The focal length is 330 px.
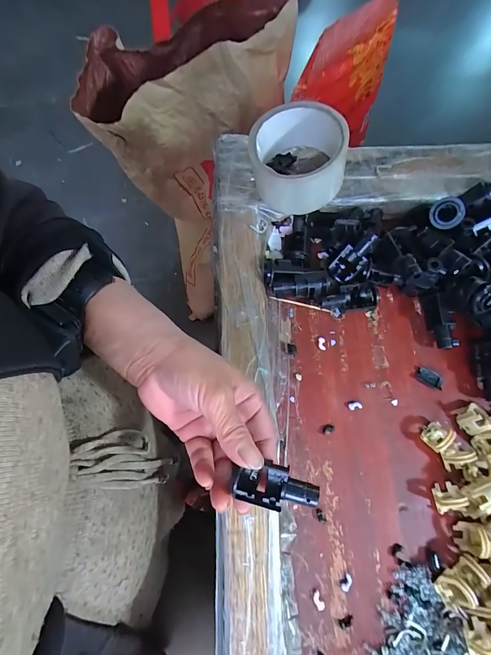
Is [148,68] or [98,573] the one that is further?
[148,68]

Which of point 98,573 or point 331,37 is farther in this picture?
point 331,37

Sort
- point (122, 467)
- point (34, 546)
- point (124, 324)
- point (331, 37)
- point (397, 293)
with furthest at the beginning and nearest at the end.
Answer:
point (331, 37)
point (397, 293)
point (122, 467)
point (124, 324)
point (34, 546)

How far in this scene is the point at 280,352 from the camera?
31.1 cm

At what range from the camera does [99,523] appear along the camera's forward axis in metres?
0.238

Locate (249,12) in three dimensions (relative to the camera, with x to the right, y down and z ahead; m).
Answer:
(0.007, -0.478, 0.504)

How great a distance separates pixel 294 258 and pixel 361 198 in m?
0.093

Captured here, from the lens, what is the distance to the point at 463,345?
1.042 feet

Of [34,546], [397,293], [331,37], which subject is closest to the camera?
[34,546]

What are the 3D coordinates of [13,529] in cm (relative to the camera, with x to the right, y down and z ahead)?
(-9.7, 8.4, 13.9)

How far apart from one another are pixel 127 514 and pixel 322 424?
0.175 m

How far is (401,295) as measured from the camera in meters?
0.332

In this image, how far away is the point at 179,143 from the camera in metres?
0.642

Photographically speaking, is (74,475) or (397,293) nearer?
(74,475)

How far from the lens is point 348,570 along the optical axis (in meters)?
0.262

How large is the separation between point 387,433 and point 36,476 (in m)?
0.264

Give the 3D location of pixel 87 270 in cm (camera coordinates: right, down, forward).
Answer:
(-11.3, -4.1, 23.7)

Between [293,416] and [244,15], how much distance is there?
588mm

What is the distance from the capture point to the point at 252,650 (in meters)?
0.234

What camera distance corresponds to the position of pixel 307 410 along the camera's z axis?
297 mm

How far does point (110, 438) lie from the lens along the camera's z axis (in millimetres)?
257

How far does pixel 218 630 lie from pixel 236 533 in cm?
6.7

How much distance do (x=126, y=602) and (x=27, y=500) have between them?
185mm
